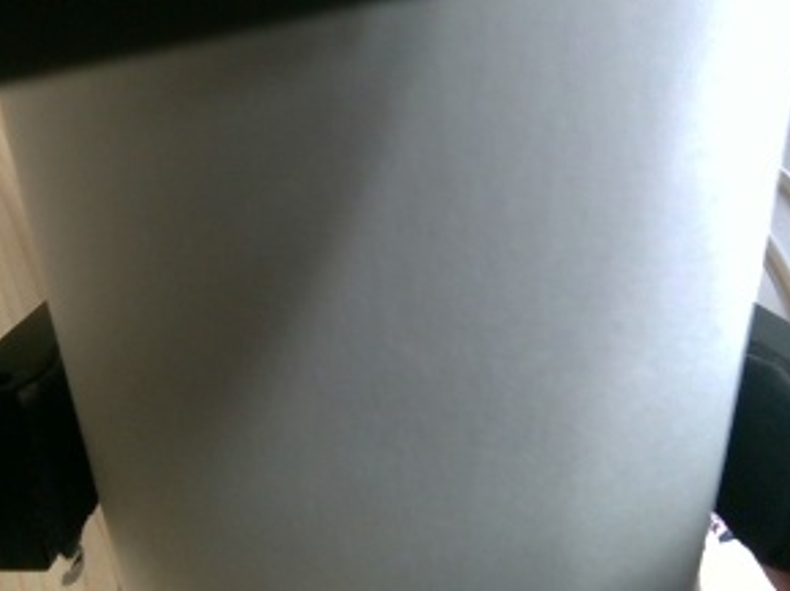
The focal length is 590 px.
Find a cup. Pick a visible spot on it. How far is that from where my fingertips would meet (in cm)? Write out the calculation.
Where the fingertips would meet: at (382, 298), depth: about 11.2 cm
Cup: at (415, 292), depth: about 4.6 cm
Forward = object depth - fingertip depth = 4.6 - 11.2 = -6.6 cm
Right of the fingertips: about -0.3 cm
Down from the fingertips: about -0.4 cm
Straight-line distance = sqrt(forward^2 + right^2 + down^2) = sqrt((-6.6)^2 + (-0.3)^2 + (-0.4)^2) = 6.6 cm
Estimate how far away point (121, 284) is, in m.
0.05
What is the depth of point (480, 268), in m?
0.04
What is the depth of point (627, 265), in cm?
4.7
